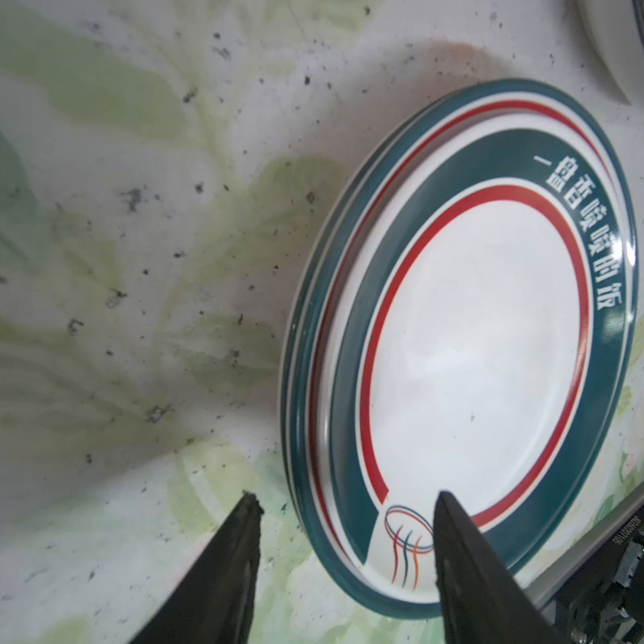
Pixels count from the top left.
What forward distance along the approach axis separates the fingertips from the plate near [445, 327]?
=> Close to 6.4 cm.
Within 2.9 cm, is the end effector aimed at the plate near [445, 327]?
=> No
